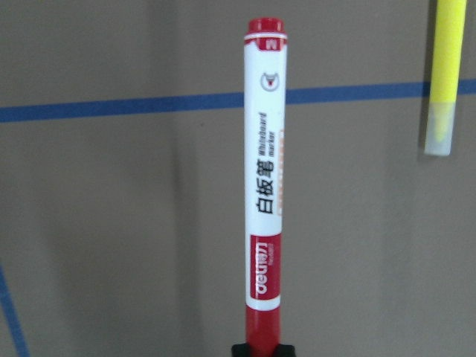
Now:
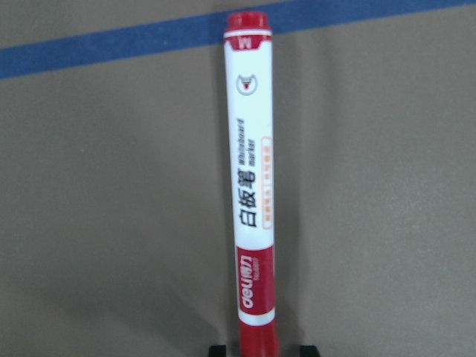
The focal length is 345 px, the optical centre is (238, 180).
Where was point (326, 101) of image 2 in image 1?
hidden
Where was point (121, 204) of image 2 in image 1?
[150, 182]
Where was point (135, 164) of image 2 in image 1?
[160, 160]
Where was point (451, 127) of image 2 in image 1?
[333, 153]
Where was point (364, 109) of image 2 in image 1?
[286, 140]
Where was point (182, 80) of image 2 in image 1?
[190, 117]
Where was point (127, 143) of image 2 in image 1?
[157, 148]
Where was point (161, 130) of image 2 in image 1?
[176, 143]
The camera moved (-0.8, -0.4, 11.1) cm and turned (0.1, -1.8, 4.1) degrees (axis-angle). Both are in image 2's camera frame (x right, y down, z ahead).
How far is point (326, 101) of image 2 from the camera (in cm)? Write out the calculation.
Match in image 1: hidden, so can't triangulate
Estimated depth: about 12.9 cm
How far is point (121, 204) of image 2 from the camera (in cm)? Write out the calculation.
Match in image 1: (150, 182)
Lens distortion: small
With the camera's turn undone = (150, 182) rotated by (-0.1, 1.8, -4.1) degrees = (162, 188)
Disparity in x = 162 - 121 = 41 px
Pixels from centre = 162 - 238 = -76 px
Depth = (focal length * move right - pixels from centre * move ahead) / disparity = (345 * (-0.8) - (-76) * 11.1) / 41 = (-276 - (-843.6)) / 41 = 567.6 / 41 = 13.8 cm
